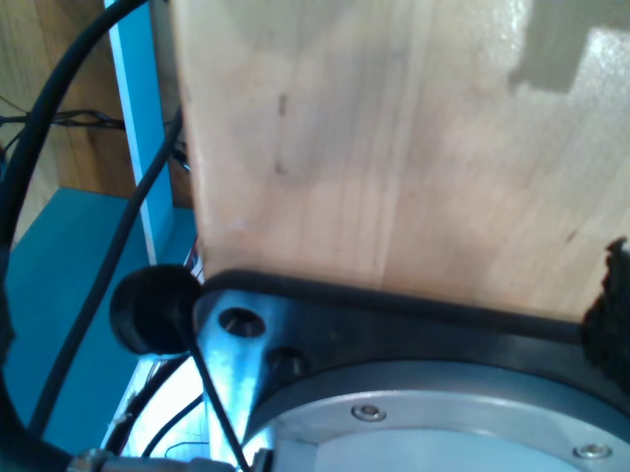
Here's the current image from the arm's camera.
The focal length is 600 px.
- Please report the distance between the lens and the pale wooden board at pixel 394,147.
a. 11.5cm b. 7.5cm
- a
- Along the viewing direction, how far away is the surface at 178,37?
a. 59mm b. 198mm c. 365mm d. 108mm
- d
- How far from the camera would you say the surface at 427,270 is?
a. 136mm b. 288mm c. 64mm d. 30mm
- a
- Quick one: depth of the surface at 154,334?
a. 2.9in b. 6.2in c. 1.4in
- b
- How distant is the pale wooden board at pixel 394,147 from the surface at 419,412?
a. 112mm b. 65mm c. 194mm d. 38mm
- b
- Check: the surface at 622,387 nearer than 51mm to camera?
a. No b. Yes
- a
